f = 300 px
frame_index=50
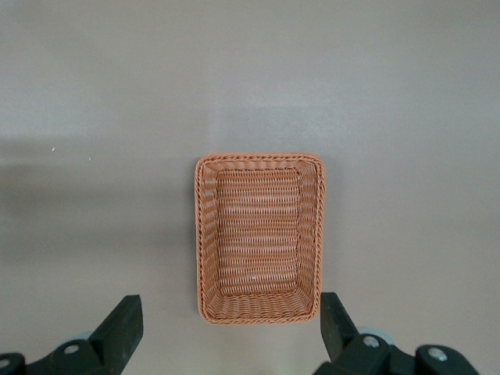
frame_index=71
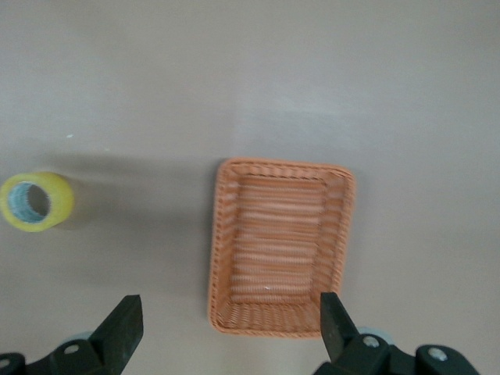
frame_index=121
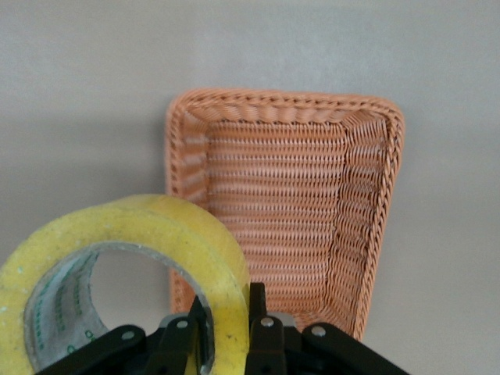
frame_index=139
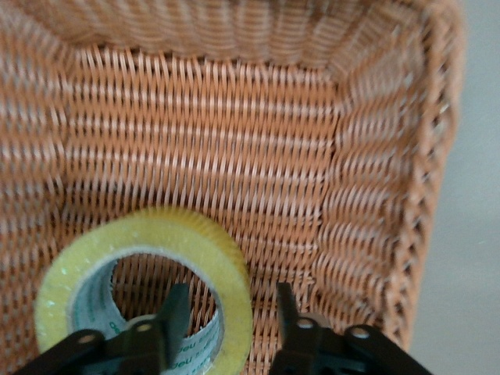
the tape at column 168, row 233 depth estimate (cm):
15
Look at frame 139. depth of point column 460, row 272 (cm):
21
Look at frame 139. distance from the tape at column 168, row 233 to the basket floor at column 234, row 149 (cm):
7
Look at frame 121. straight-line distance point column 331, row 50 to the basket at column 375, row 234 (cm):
21
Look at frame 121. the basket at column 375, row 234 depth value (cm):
34
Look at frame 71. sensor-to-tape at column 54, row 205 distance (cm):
55
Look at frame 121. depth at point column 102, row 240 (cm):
12
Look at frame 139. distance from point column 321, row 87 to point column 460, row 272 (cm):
16
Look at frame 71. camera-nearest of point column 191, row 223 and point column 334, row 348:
point column 334, row 348
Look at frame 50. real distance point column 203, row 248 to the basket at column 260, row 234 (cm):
12
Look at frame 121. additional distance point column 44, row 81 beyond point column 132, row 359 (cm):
22
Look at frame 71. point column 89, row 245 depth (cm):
61
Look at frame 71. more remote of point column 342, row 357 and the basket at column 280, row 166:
basket at column 280, row 166
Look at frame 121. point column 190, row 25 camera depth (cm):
32
